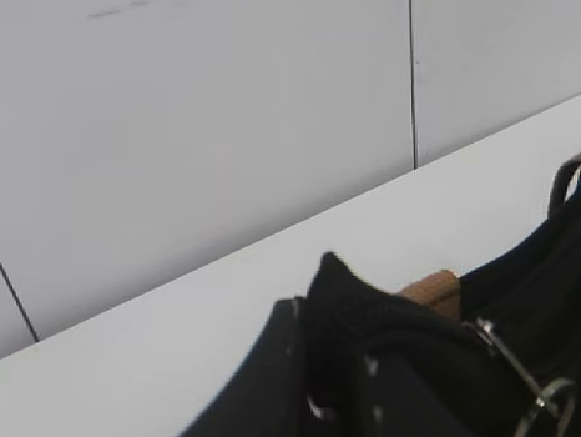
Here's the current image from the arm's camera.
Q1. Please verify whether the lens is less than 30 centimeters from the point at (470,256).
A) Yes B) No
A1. B)

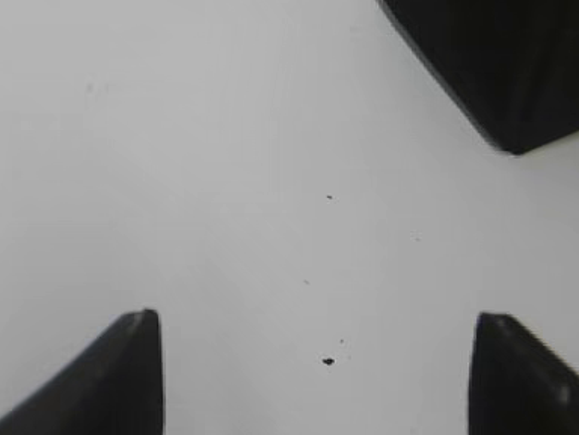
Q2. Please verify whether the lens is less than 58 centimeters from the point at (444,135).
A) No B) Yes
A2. B)

